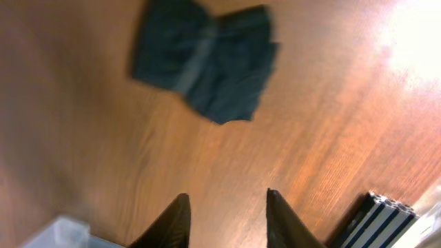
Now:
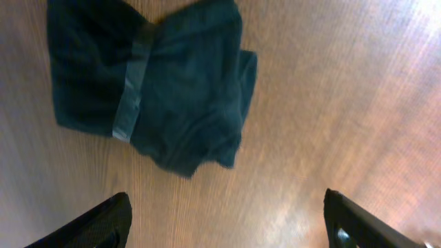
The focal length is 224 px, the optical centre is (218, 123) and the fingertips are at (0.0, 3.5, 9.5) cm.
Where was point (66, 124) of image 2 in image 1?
[142, 78]
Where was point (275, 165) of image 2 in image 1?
[278, 126]
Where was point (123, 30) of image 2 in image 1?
[200, 19]
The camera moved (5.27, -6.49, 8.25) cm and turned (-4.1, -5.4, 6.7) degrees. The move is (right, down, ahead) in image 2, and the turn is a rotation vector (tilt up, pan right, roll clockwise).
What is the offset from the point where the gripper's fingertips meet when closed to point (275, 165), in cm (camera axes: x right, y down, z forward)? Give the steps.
Same point in image 1: (278, 126)
Lens distortion: small
With the camera's turn undone = (278, 126) rotated by (4.1, 5.4, -6.7) degrees = (300, 101)
Shift in y = 101 − 165 = -64 px
Pixels from centre = 101 − 123 = -22 px
Depth = (focal length × move down − pixels from centre × move ahead) / shift = (224 × (-6.49) − (-22) × 8.25) / (-64) = (-1453.76 − (-181.5)) / (-64) = -1272.26 / (-64) = 19.9 cm
Right of the camera = (x − centre x) × depth / focal length = (275 − 218) × 19.9 / 224 = 5.1 cm
Down from the camera = (y − centre y) × depth / focal length = (165 − 123) × 19.9 / 224 = 3.7 cm
Offset = (right, down, depth) − fingertips = (5.1, 3.7, 19.9) − (0.0, 3.5, 9.5) = (5.1, 0.2, 10.4) cm
Between the fingers? no
